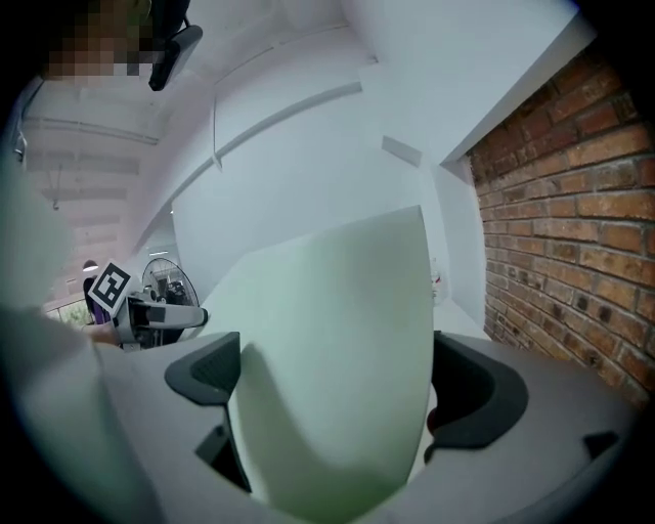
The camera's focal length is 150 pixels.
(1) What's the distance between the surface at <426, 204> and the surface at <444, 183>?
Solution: Approximately 6.5 inches.
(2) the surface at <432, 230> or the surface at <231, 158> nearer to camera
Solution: The surface at <432, 230>.
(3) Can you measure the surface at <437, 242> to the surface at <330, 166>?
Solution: Approximately 29.9 inches.
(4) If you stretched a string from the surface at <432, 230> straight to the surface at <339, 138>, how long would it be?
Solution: Approximately 31.0 inches.
